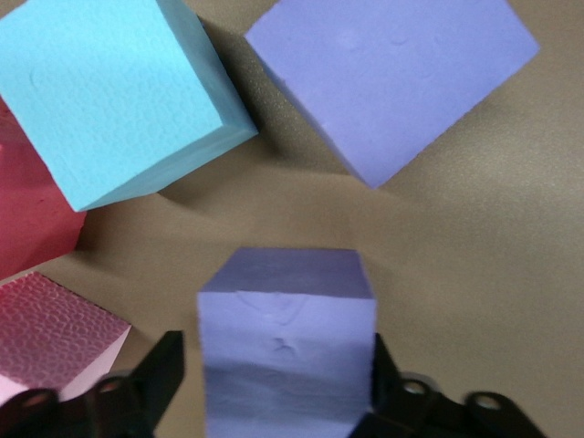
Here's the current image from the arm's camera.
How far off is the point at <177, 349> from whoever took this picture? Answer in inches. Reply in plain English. From the viewpoint of this photo, the point at <177, 349> is 5.7 inches away.
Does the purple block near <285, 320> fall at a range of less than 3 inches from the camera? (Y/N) N
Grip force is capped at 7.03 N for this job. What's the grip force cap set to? 7.03 N
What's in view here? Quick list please colored foam blocks, black gripper fingers, tan surface
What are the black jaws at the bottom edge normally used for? gripping and holding objects
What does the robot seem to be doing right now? It seems to be picking up or placing a purple block with its gripper.
